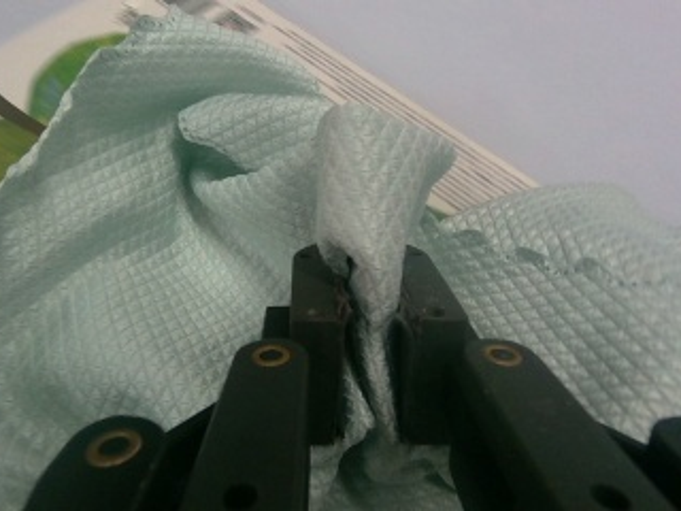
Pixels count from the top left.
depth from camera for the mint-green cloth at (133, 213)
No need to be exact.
11 centimetres.
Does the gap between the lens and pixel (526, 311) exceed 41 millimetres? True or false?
True.
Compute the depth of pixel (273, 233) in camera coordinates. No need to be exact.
11 centimetres.
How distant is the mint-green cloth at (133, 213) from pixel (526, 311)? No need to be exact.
9 centimetres.
